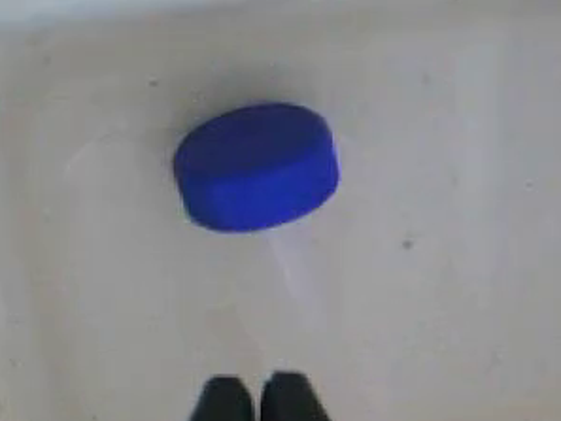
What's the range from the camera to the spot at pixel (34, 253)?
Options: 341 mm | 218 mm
218 mm
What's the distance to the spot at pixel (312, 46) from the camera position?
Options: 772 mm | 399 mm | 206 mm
206 mm
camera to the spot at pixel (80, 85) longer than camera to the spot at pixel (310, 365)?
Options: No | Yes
No
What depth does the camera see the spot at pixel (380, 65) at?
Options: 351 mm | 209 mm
209 mm
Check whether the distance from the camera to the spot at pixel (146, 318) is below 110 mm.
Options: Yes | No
No
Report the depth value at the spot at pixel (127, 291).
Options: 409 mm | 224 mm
224 mm
